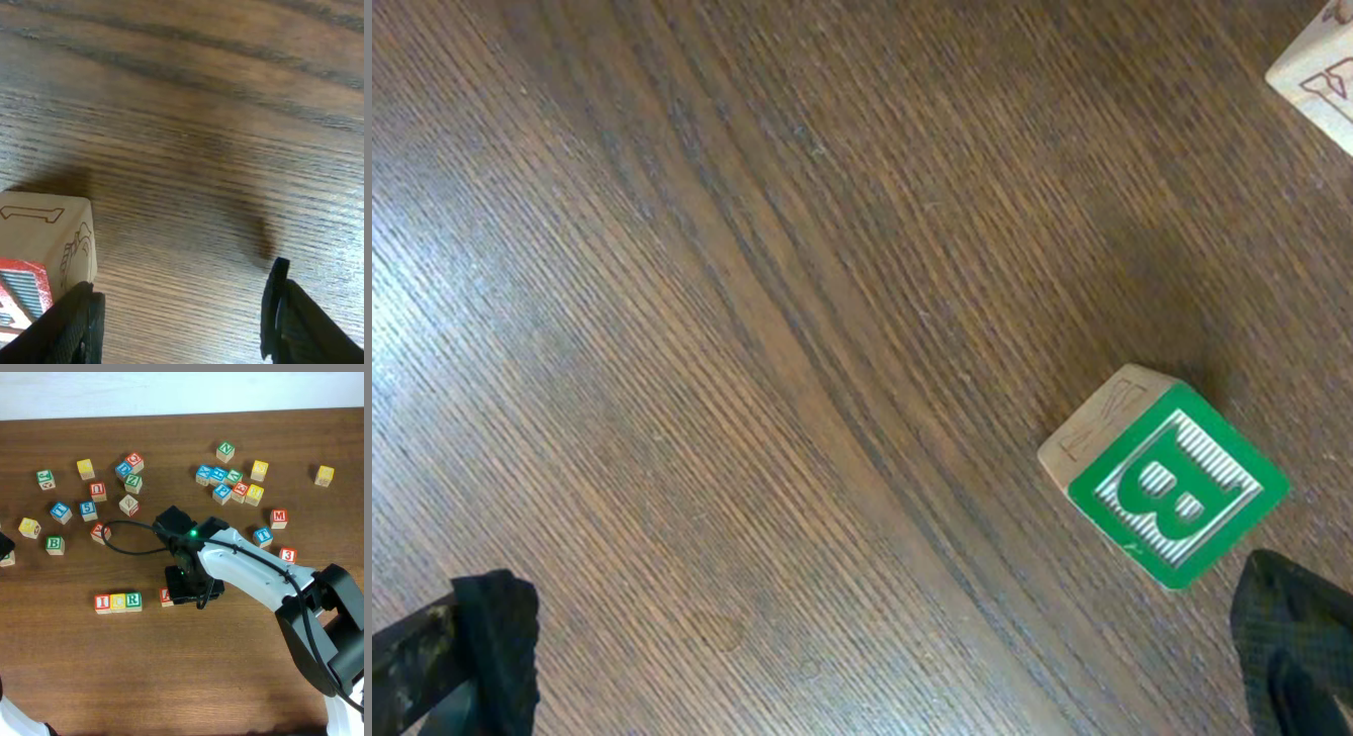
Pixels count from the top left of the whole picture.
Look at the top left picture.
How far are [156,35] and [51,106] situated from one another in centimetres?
3.4

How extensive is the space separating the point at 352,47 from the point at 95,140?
2.62 inches

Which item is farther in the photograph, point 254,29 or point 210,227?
point 210,227

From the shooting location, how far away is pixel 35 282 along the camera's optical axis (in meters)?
0.079

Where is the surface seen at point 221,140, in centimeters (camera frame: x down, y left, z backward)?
(-1.1, -1.0, -8.7)

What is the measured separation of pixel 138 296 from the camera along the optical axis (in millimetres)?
115

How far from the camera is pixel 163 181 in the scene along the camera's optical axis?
9.4 cm

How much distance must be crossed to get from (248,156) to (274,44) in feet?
0.091

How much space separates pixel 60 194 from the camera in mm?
99

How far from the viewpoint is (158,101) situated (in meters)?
0.084

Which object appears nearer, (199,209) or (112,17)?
(112,17)

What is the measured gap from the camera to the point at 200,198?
0.313 feet

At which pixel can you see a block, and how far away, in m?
[10,268], 0.078 m

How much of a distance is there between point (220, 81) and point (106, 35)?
0.096 ft

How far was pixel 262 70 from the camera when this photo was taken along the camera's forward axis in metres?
0.078

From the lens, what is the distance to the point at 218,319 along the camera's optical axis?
116mm

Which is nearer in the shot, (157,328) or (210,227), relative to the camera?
(210,227)

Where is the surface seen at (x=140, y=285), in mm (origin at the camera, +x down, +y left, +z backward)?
(36, 14, -113)
